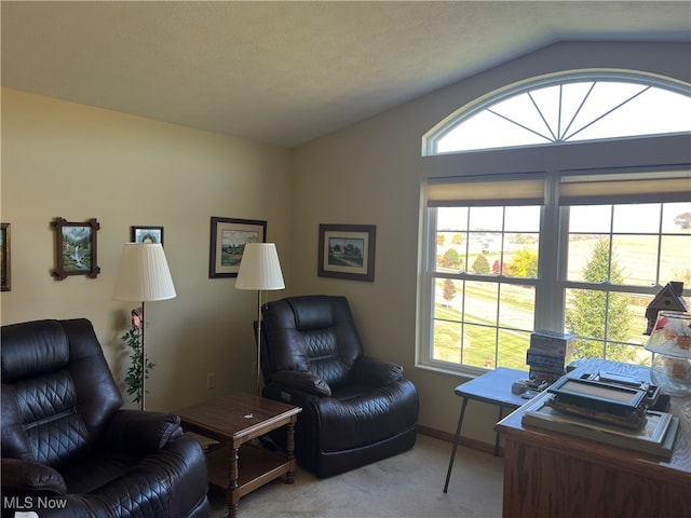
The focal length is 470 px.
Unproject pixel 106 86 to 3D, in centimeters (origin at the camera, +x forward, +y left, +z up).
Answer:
(278, 141, 101)

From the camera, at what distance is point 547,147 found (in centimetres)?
321

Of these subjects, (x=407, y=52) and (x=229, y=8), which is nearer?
(x=229, y=8)

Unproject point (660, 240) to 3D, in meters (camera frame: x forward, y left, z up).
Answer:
(2.93, -1.95, 0.12)

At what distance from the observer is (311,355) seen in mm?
3627

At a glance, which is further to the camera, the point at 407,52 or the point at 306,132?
the point at 306,132

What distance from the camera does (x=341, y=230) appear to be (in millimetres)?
4168

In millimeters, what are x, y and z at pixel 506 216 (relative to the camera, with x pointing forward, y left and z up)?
(3449, -1179, 312)

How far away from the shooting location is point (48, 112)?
9.10 feet

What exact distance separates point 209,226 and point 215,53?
1.48 metres

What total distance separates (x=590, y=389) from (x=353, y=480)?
2.02 meters

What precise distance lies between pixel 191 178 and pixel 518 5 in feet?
8.12

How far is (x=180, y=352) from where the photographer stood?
358 centimetres

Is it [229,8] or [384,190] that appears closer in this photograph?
[229,8]

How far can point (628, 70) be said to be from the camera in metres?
2.95

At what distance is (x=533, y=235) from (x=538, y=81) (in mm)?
1090

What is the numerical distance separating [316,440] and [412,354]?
3.82 ft

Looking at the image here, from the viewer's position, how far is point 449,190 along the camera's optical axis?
143 inches

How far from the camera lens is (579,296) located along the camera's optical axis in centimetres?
321

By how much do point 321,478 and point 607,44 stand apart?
330 centimetres

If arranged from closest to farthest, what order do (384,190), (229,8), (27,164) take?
(229,8), (27,164), (384,190)

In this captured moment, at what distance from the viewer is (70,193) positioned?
2.90 meters

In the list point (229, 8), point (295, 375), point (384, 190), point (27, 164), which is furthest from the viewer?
point (384, 190)
